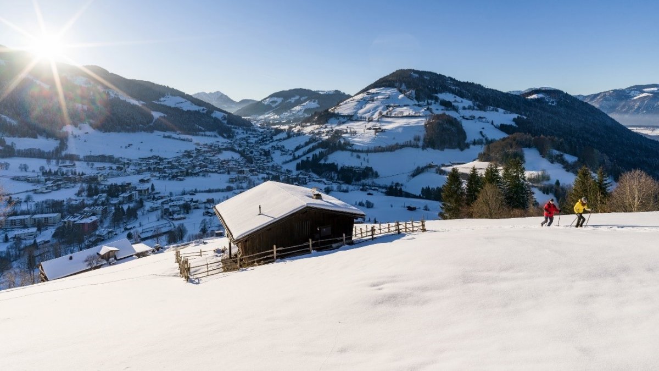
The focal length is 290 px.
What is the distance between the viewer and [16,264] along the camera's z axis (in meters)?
69.1

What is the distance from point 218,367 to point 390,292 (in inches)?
197

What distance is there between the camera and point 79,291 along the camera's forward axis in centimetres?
1692

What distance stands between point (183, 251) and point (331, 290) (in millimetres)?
29951

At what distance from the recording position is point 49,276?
40.6 metres

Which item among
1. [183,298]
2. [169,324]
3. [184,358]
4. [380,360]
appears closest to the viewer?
[380,360]

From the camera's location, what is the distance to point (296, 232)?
22.6 metres

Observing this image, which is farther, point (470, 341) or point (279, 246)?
point (279, 246)

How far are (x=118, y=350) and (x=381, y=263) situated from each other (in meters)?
9.62

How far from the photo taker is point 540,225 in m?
20.9

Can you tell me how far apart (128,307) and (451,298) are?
12.4 metres

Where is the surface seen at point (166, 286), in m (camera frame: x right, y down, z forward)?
(-9.08, 5.62, 16.28)

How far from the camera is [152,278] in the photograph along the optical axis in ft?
64.5

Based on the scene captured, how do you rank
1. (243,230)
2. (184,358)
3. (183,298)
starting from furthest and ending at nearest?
(243,230), (183,298), (184,358)

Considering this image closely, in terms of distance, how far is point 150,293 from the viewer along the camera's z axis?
47.9ft

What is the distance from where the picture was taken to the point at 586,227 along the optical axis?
1800cm

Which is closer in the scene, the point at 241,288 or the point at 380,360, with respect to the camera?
the point at 380,360

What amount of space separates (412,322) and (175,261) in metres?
25.6

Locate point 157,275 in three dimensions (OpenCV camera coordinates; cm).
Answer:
(-1226, 639, 2092)

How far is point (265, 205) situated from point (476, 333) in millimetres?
20386

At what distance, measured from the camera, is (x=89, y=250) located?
46812mm

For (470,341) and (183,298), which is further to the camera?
(183,298)

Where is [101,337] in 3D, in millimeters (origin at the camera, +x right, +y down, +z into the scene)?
(-6557, 4366, 8438)
